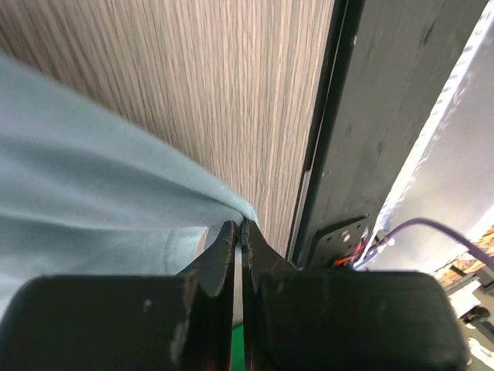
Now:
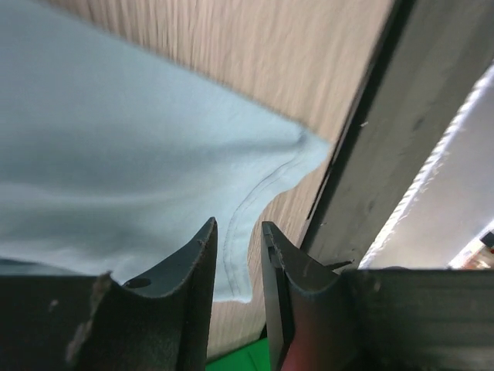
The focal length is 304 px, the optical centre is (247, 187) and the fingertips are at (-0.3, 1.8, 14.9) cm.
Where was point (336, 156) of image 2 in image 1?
[329, 86]
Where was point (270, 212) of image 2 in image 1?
[255, 161]
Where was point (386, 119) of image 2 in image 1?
[383, 30]
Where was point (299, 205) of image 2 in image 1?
[290, 151]
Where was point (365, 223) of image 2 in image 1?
[376, 170]
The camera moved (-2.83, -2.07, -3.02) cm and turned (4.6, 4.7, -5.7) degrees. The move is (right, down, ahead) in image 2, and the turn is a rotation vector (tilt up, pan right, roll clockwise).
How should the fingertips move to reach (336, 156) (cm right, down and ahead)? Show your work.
Match in image 1: (329, 86)
Lens distortion: small
Corrected for the turn = (329, 86) rotated by (-4.6, -4.7, 5.7) degrees = (309, 121)
Shift in y = 121 - 156 = -35 px
Pixels from centre = 121 - 187 = -66 px
Depth = (focal length * move down - pixels from centre * move ahead) / shift = (304 * (-2.07) - (-66) * (-3.02)) / (-35) = (-629.28 - 199.32) / (-35) = -828.6 / (-35) = 23.7 cm
Right of the camera = (x - centre x) * depth / focal length = (336 - 247) * 23.7 / 304 = 6.9 cm
Down from the camera = (y - centre y) * depth / focal length = (156 - 187) * 23.7 / 304 = -2.4 cm
From the fingertips = (right, down, depth) - fingertips = (6.9, -2.4, 23.7) - (-0.3, 1.8, 14.9) = (7.2, -4.2, 8.8) cm
Between the fingers? no
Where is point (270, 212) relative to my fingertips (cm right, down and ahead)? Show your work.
Match in image 1: (255, 161)
Lens distortion: small
Corrected for the turn = (255, 161) rotated by (-4.6, -4.7, 5.7) degrees = (231, 185)
Shift in x = 231 - 270 = -39 px
Pixels from centre = 231 - 247 = -16 px
Depth = (focal length * move right - pixels from centre * move ahead) / shift = (304 * (-2.83) - (-16) * (-3.02)) / (-39) = (-860.32 - 48.32) / (-39) = -908.64 / (-39) = 23.3 cm
Right of the camera = (x - centre x) * depth / focal length = (270 - 247) * 23.3 / 304 = 1.8 cm
Down from the camera = (y - centre y) * depth / focal length = (212 - 187) * 23.3 / 304 = 1.9 cm
From the fingertips = (right, down, depth) - fingertips = (1.8, 1.9, 23.3) - (-0.3, 1.8, 14.9) = (2.1, 0.1, 8.4) cm
Between the fingers? no
